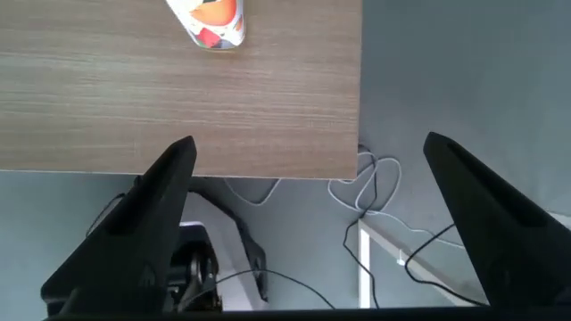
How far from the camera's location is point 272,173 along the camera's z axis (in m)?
0.353

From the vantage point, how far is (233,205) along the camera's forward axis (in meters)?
1.112

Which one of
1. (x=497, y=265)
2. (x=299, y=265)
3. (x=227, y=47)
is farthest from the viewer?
(x=299, y=265)

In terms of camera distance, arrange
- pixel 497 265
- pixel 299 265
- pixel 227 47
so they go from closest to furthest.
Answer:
pixel 497 265 < pixel 227 47 < pixel 299 265

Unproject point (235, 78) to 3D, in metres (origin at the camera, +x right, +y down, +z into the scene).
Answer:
(-0.060, -0.097, 0.348)

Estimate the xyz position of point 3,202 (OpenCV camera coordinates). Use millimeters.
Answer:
(-1007, 156, 1030)

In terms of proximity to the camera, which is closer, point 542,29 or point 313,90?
point 313,90

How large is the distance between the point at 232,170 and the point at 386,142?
37.02 inches

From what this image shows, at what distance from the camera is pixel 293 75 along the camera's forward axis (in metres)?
0.352

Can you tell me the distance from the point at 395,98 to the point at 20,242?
1.495 m

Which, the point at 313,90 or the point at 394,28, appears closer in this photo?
the point at 313,90

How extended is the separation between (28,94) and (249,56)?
10.24 inches

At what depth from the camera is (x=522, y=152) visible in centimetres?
118.9

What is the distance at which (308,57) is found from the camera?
0.353m

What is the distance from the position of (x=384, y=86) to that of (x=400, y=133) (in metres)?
0.199

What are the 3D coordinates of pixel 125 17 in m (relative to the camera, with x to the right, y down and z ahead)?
(-0.188, -0.168, 0.340)

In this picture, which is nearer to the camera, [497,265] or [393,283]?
[497,265]

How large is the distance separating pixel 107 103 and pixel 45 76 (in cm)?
7.7

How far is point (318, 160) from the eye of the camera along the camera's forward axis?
1.167 feet

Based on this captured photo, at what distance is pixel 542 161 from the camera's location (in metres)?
1.188

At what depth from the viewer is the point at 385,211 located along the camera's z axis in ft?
3.801

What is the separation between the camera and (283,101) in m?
0.353

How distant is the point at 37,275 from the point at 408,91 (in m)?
1.550
